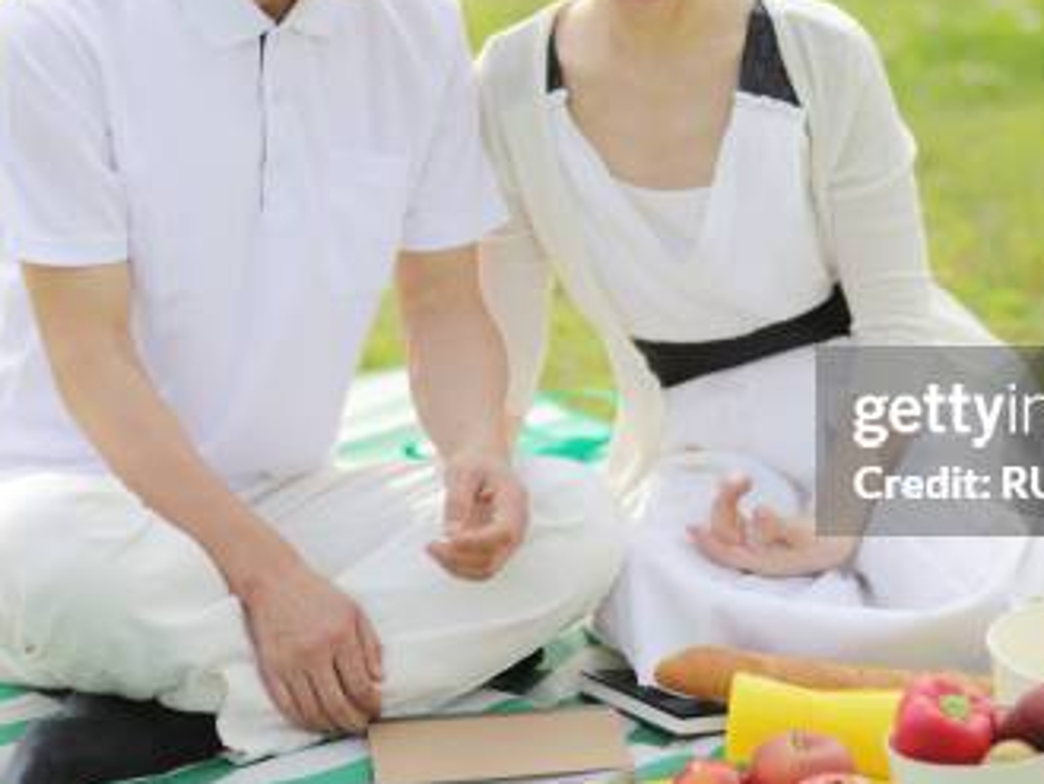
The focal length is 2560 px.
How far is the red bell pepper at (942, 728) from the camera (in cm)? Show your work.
Edge pixels: (892, 729), (994, 729)
True span ≈ 13.1 cm
Apparent span = 994 - 892 = 102 px
Distance = focal length * true span / apparent span = 2560 * 13.1 / 102 = 328.8 cm
